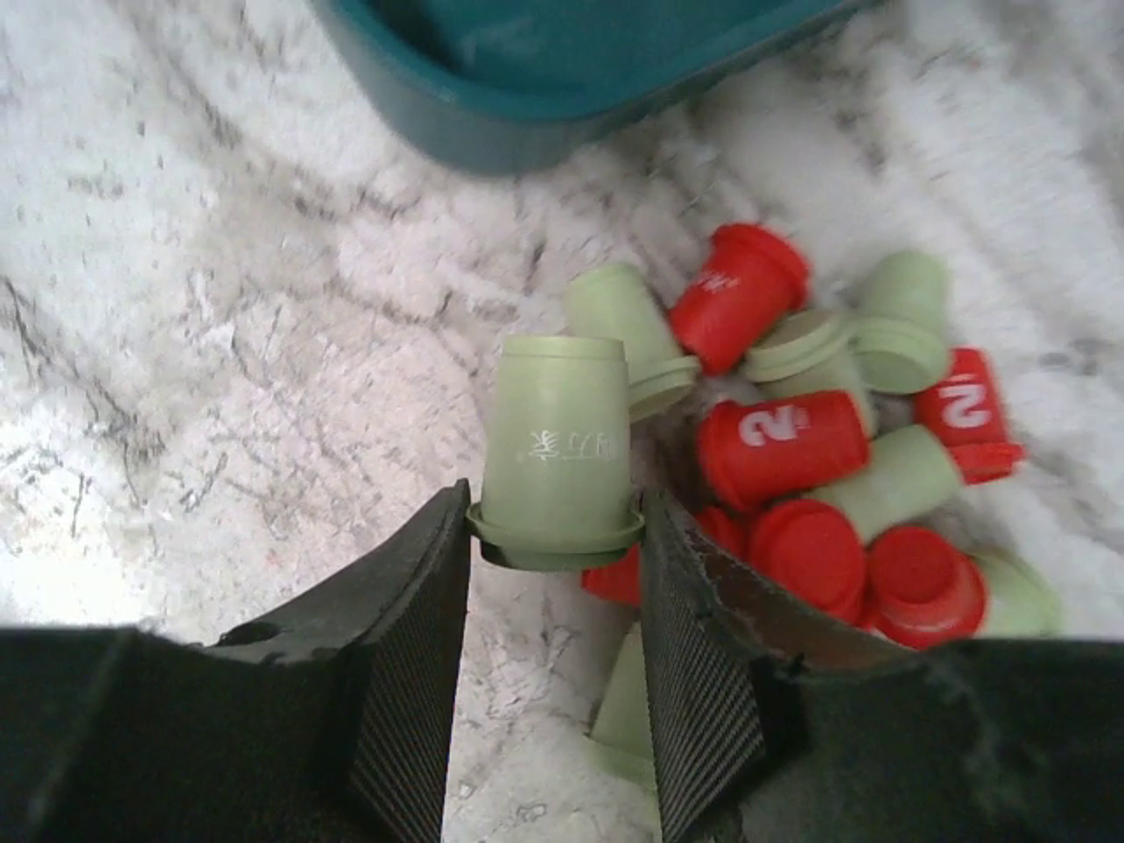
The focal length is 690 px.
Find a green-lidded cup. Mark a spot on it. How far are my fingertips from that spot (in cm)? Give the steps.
Where the fingertips would meet: at (539, 509), depth ≈ 14.9 cm
Green-lidded cup: at (610, 302), depth ≈ 20.1 cm
Ahead = object depth - fingertip depth = 20.1 - 14.9 = 5.2 cm
Right of the fingertips ≈ 1.9 cm
Down from the fingertips ≈ -5.4 cm
Straight-line distance = √(ahead² + right² + down²) = √(5.2² + 1.9² + (-5.4)²) = 7.7 cm
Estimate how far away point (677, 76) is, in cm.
16.5
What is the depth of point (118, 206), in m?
0.19
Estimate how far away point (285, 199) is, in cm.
20.5
